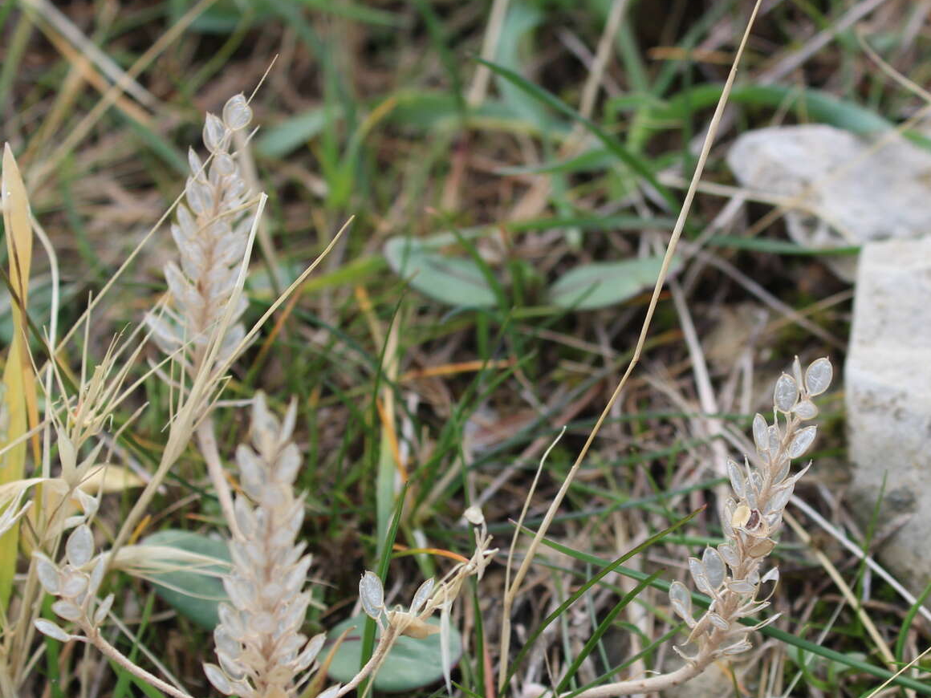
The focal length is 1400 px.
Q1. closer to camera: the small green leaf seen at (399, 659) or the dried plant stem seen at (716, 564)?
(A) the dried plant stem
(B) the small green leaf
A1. (A)

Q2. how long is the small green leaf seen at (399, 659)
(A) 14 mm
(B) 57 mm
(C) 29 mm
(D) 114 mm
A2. (C)

